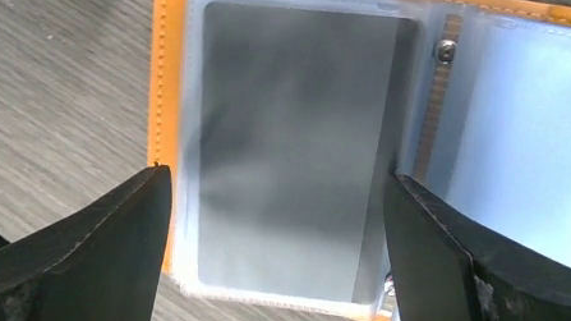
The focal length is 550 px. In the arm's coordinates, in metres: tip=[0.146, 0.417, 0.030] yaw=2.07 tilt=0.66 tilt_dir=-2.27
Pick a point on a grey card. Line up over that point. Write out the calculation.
Grey card: pixel (294, 136)
Spot straight below the gripper: (275, 181)
Offset right in the picture ~ 0.005 m
Offset up in the picture ~ 0.013 m
Picture right, in the arm's axes = (cos(yaw), sin(yaw)) = (cos(2.07), sin(2.07)) = (-0.479, 0.878)
Picture up, in the arm's axes = (-sin(yaw), cos(yaw)) = (-0.878, -0.479)
Move = offset right * picture right + offset up * picture up = 0.005 * (-0.479, 0.878) + 0.013 * (-0.878, -0.479) = (-0.014, -0.002) m
Goal = tip + move = (0.146, 0.417) + (-0.014, -0.002) = (0.132, 0.415) m
Distance to move = sqrt((-0.014)**2 + (-0.002)**2) = 0.014 m
Lined up already (within 0.02 m)? 0.014 < 0.02, so yes
